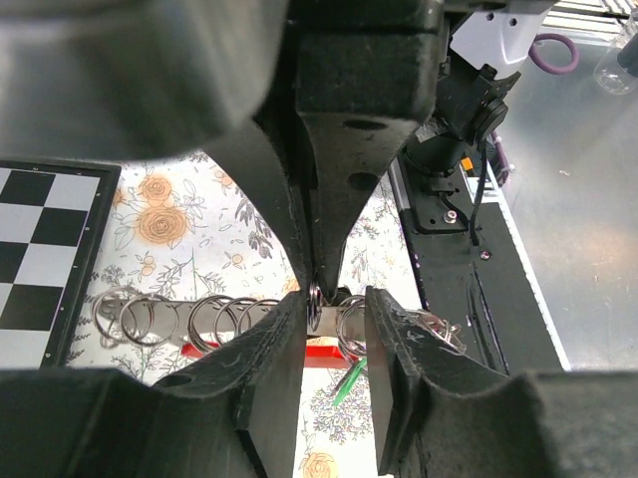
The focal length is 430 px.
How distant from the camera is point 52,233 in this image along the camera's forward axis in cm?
36.0

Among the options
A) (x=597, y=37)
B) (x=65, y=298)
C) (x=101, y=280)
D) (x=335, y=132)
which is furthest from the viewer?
(x=597, y=37)

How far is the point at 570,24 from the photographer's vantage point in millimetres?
706

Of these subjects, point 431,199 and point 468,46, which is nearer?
point 468,46

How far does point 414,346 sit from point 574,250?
17.98 inches

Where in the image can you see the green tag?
(350,378)

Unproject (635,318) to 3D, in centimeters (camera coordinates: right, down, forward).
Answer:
(33.3, 8.3, 42.8)

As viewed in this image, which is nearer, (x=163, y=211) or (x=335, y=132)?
(x=335, y=132)

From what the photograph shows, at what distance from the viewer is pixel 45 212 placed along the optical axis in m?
0.369

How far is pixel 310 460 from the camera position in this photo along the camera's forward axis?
0.321 m

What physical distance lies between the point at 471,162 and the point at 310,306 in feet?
1.338

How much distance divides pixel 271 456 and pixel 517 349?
372mm

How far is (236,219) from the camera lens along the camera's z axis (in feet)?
1.369

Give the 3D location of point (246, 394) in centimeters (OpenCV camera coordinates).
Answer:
(-1.0, 2.2, 6.2)

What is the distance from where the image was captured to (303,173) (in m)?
0.108

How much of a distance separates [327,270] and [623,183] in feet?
1.817

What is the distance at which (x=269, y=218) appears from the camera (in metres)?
0.125

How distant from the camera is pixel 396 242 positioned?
43.3 centimetres

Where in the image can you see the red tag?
[327,355]
